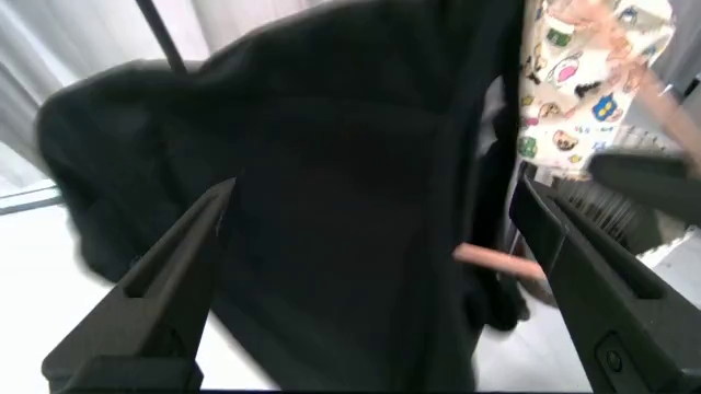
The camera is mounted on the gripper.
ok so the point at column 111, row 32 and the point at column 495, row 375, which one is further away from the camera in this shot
point at column 111, row 32

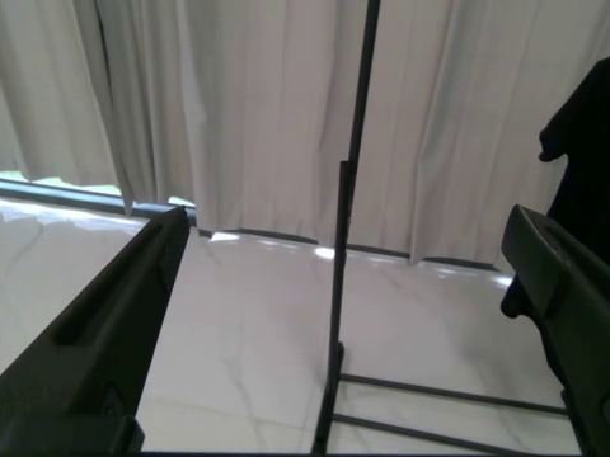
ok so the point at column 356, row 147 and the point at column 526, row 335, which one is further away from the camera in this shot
point at column 526, row 335

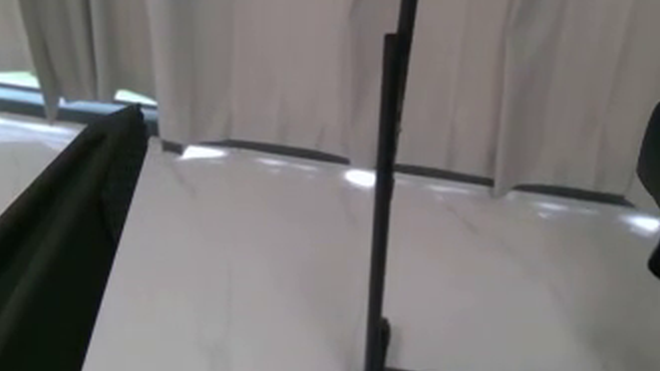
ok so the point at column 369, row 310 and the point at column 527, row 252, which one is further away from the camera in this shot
point at column 527, row 252

